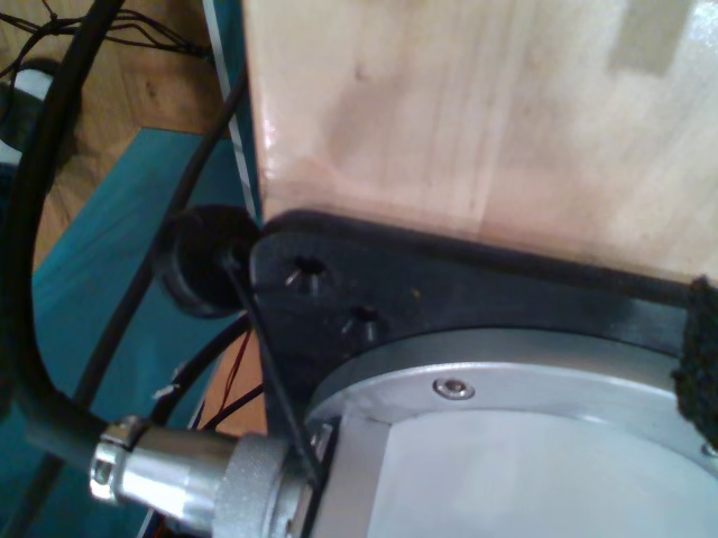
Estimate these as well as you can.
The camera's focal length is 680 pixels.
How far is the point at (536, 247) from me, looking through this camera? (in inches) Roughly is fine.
5 in.
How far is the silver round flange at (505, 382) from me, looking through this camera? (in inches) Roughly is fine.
5 in.
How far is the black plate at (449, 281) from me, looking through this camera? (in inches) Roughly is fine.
5 in.
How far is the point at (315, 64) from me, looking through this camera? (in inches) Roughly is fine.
4 in.
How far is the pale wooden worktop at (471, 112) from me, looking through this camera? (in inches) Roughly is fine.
4 in.
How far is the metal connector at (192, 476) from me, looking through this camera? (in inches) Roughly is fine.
6 in.
